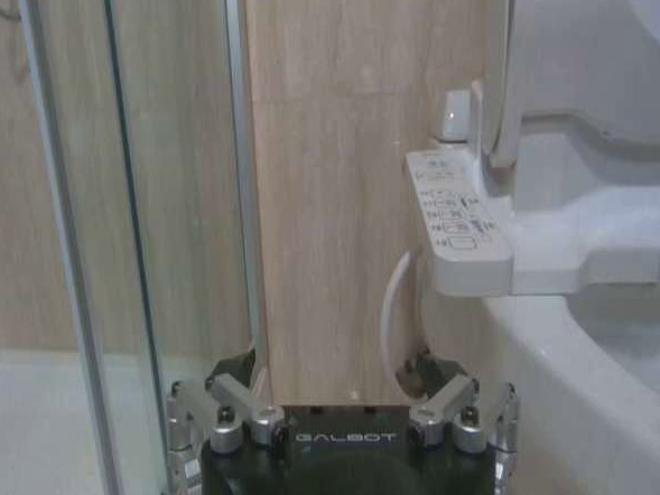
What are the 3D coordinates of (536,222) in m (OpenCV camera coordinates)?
(0.214, -0.020, 0.385)

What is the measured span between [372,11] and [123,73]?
46.5 centimetres

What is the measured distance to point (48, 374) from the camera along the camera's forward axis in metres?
0.86

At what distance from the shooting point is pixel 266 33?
2.415 feet

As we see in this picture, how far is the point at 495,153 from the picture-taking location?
1.329ft

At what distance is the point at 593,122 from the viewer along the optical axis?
1.255ft

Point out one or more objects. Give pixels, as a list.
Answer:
- button panel (459, 216)

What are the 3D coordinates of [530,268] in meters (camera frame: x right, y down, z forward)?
(0.193, 0.015, 0.355)

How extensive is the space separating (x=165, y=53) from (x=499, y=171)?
0.50 metres

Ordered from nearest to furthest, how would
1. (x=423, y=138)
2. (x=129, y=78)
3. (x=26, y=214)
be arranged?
(x=129, y=78), (x=423, y=138), (x=26, y=214)

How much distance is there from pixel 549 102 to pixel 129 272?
54.0cm

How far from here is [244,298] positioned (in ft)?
2.64

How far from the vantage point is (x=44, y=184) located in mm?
848

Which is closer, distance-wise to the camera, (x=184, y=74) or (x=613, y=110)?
(x=613, y=110)

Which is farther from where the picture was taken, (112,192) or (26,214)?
(26,214)

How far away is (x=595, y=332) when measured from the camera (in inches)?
15.16

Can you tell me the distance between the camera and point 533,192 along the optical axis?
0.40m

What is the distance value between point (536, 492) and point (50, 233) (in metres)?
1.03
